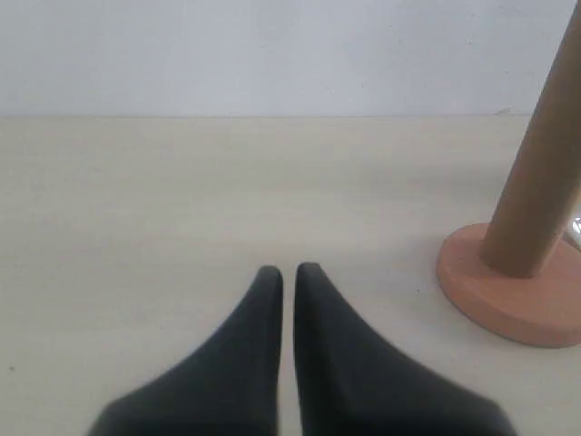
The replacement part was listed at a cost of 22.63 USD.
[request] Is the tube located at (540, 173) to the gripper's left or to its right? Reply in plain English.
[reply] Right.
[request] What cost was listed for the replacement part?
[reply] 22.63 USD
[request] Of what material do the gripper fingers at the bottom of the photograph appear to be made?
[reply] Possibly dark plastic or rubber
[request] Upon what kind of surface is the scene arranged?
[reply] The scene is arranged on a plain, light-coloured flat surface.
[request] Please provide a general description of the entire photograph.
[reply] The photograph shows a mostly empty, pale surface with a whitish background behind it. At the right edge, a brown cylindrical object leans at an angle over a flat, round, reddish-brown piece. Two dark, blurred gripper fingers extend upward from the bottom edge.
